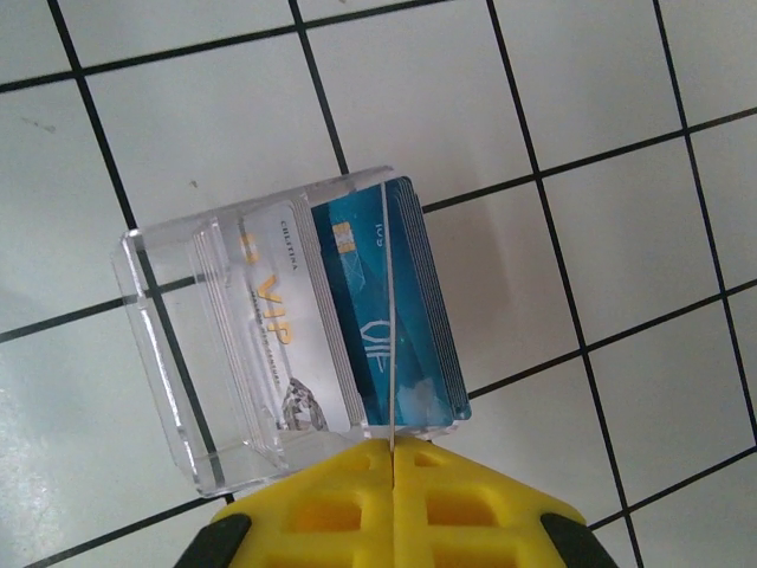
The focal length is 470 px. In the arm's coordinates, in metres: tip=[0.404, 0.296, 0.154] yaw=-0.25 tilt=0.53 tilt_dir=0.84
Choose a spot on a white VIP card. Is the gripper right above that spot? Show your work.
White VIP card: pixel (303, 393)
Spot straight below the gripper: (329, 384)
Offset right in the image ≈ -0.008 m
Offset up in the image ≈ -0.005 m
Image right, in the arm's axes = (cos(yaw), sin(yaw)) = (cos(-0.25), sin(-0.25)) = (0.969, -0.247)
Image up, in the arm's axes = (-sin(yaw), cos(yaw)) = (0.247, 0.969)
Move = offset right × image right + offset up × image up = -0.008 × (0.969, -0.247) + (-0.005) × (0.247, 0.969) = (-0.009, -0.003) m
Target = tip + move = (0.404, 0.296) + (-0.009, -0.003) = (0.395, 0.293) m
Distance to move = √((-0.009)² + (-0.003)²) = 0.009 m
Lined up (within 0.02 m)? 0.009 < 0.02, so yes
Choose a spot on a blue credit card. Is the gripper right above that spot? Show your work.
Blue credit card: pixel (350, 224)
Spot straight below the gripper: (329, 384)
Offset right in the image ≈ 0.008 m
Offset up in the image ≈ 0.058 m
Image right, in the arm's axes = (cos(yaw), sin(yaw)) = (cos(-0.25), sin(-0.25)) = (0.969, -0.247)
Image up, in the arm's axes = (-sin(yaw), cos(yaw)) = (0.247, 0.969)
Move = offset right × image right + offset up × image up = 0.008 × (0.969, -0.247) + 0.058 × (0.247, 0.969) = (0.022, 0.054) m
Target = tip + move = (0.404, 0.296) + (0.022, 0.054) = (0.426, 0.350) m
Distance to move = √(0.022² + 0.054²) = 0.058 m
Lined up (within 0.02 m)? 0.058 ≥ 0.02, so no
